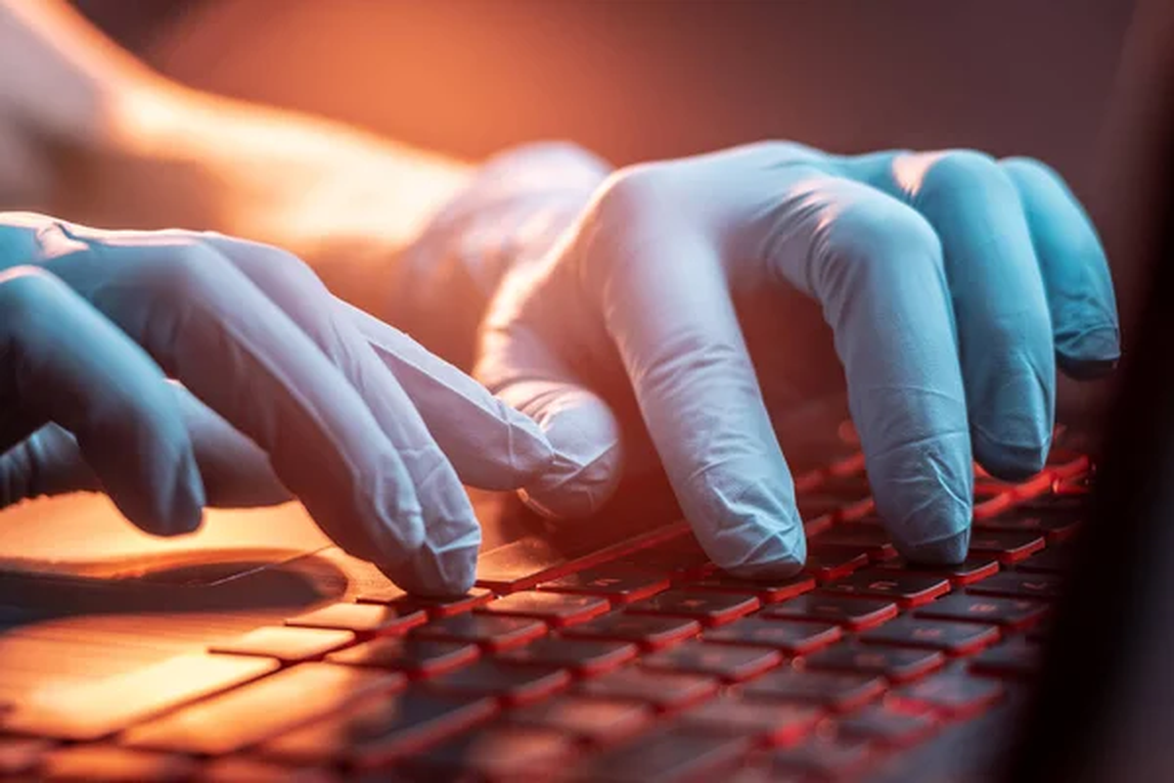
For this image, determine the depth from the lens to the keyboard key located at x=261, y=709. Approx. 25.6 centimetres
